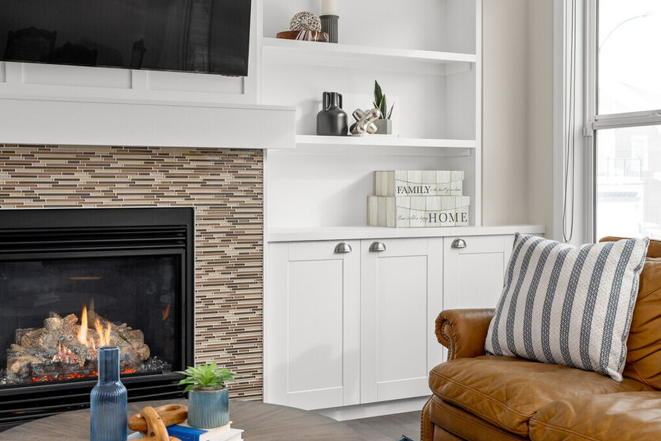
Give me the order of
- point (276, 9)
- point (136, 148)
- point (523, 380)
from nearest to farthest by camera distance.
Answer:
point (523, 380) → point (136, 148) → point (276, 9)

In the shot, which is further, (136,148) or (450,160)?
(450,160)

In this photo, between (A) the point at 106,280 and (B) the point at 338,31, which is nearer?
(A) the point at 106,280

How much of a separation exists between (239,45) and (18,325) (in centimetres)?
150

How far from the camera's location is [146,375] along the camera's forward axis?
11.1 feet

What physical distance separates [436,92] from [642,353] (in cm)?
215

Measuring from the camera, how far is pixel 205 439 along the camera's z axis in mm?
1938

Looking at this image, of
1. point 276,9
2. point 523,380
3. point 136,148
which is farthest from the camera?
point 276,9

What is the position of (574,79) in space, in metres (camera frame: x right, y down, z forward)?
(1.26, -0.73, 4.00)

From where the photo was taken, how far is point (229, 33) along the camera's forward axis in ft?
11.2

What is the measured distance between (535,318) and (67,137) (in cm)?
193

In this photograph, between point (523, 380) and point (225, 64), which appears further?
point (225, 64)

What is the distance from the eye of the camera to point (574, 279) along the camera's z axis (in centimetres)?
277

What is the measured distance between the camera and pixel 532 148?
4.26 meters

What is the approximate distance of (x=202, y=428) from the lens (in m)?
1.99

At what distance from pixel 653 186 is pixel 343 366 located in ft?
5.53

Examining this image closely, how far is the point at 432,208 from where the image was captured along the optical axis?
398 cm

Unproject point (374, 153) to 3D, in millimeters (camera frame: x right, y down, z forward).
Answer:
(238, -361, 4194)

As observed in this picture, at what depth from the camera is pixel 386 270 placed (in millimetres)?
3783

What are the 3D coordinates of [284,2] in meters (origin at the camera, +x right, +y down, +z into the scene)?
(-0.23, -1.12, 3.97)

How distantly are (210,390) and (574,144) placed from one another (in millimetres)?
2702

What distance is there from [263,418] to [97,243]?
1.36m

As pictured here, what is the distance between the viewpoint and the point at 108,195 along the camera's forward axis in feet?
10.7
